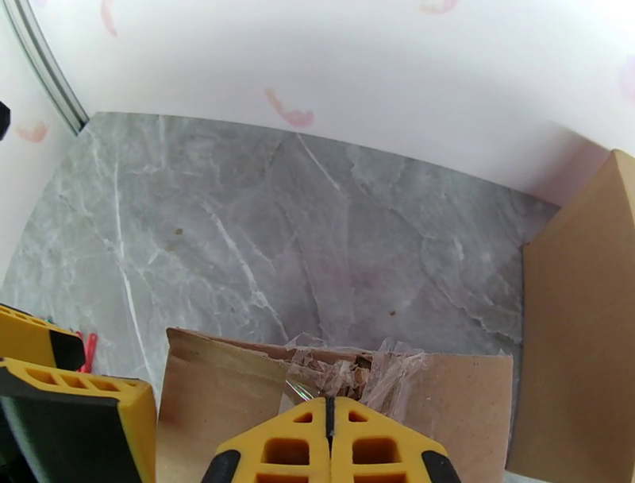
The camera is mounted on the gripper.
* **the point at (544,62) camera distance:** 0.196 m
* **the point at (491,441) camera distance:** 0.093 m
* **the point at (275,364) camera distance:** 0.106 m
* **the point at (421,232) camera distance:** 0.316 m
